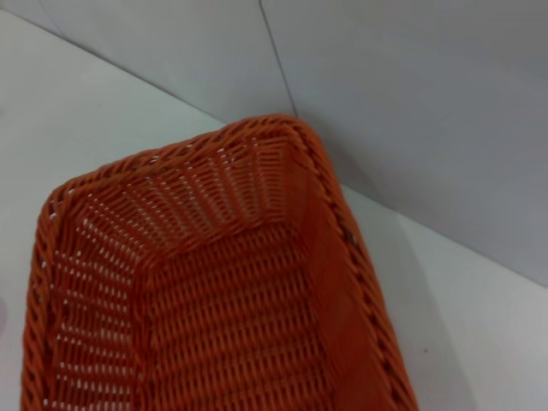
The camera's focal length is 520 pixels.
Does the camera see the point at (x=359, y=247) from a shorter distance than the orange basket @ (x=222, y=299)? Yep.
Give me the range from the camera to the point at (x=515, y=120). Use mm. 242
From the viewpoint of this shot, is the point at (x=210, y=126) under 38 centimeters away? Nope.
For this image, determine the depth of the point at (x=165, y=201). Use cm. 37
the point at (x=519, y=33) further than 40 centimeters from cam Nope.
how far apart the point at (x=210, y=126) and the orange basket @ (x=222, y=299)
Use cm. 19
